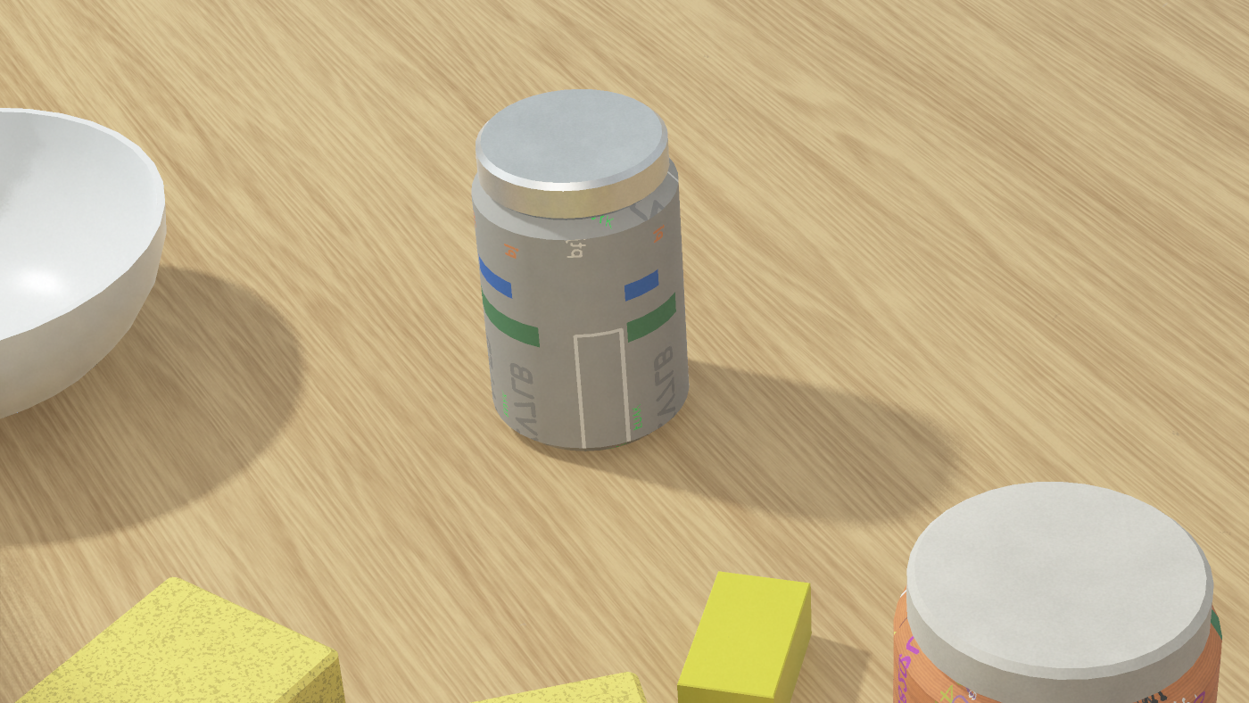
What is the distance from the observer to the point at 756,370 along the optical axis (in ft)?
3.347

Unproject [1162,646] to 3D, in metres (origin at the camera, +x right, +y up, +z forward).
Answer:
(0.135, -0.074, 0.679)

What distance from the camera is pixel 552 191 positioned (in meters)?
0.918

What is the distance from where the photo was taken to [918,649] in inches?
27.80

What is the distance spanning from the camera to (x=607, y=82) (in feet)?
3.954

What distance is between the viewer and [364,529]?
3.134 ft

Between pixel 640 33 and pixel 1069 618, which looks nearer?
pixel 1069 618

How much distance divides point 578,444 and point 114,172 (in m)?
0.233

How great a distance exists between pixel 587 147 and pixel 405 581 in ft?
0.534

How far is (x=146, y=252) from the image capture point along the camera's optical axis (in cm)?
99.5

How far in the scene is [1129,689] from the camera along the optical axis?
0.678 meters

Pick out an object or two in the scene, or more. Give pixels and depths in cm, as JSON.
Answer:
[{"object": "jar", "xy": [581, 268], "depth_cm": 93.2}]

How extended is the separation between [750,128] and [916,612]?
496 millimetres

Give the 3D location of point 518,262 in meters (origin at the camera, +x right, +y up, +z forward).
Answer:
(-0.037, 0.031, 0.937)

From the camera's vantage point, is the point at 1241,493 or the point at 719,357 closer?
the point at 1241,493

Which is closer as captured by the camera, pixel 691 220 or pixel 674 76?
pixel 691 220

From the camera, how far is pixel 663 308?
95.9cm

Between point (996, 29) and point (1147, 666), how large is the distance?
594 millimetres
